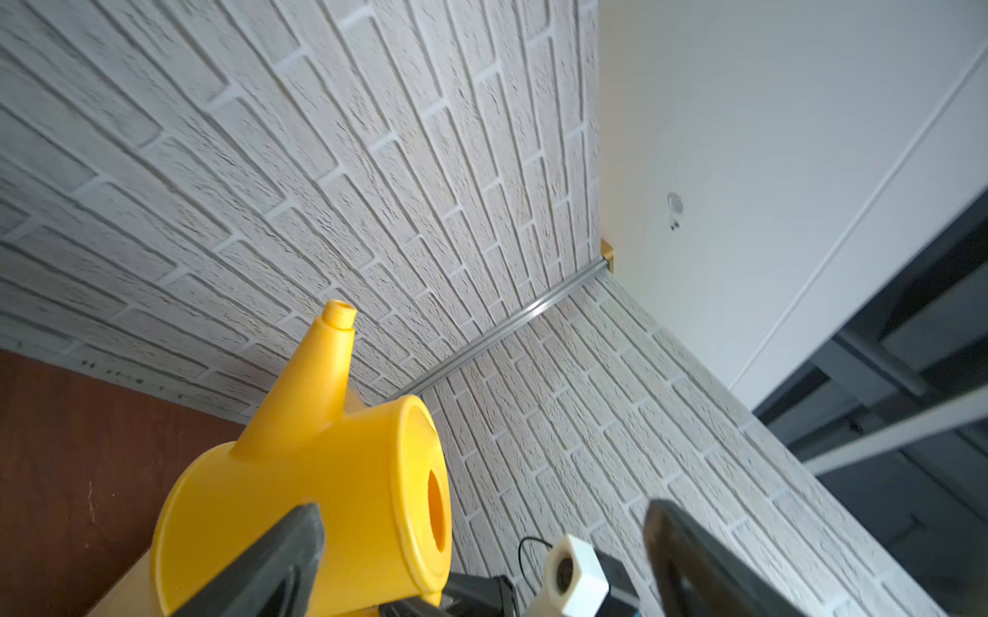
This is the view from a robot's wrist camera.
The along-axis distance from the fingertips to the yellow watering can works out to 1.8in.
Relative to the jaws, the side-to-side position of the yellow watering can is 2.1in left.
